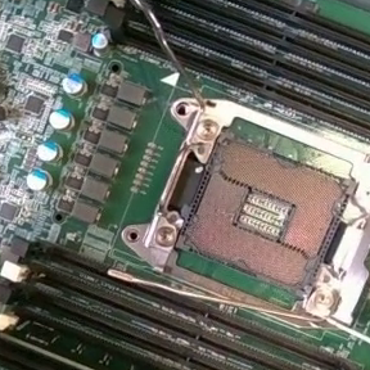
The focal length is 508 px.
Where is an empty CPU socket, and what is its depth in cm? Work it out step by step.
Position in the image: (267, 212)
Edges: (199, 189), (331, 239)
Size in the image = √((331 - 199)² + (239 - 189)²) = 141 px
Real size ≈ 5.8 cm
Distance from the camera = focal length · real size / size in the image = 508 · 5.8 / 141 = 20.9 cm
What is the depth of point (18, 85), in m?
0.212
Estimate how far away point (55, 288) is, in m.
0.214
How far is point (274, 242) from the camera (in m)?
0.208
